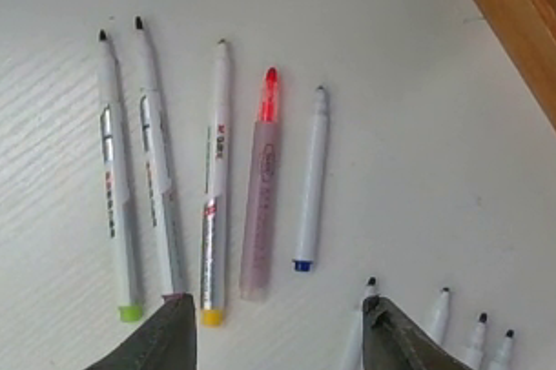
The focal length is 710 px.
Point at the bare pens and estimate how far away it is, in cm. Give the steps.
Pixel: (217, 181)
Edges: (212, 327), (218, 42)
Apparent size = sqrt((218 - 212)^2 + (327 - 42)^2) = 285 px
True size: about 12.9 cm
Depth = focal length * true size / apparent size = 710 * 12.9 / 285 = 32.1 cm
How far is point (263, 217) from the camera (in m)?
0.319
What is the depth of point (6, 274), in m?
0.328
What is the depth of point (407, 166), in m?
0.325
